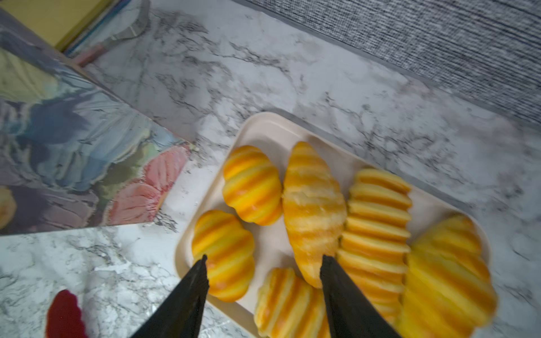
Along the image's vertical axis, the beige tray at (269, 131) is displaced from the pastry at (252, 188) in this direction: up.
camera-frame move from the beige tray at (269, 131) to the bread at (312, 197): 0.040m right, 0.071m down and 0.069m back
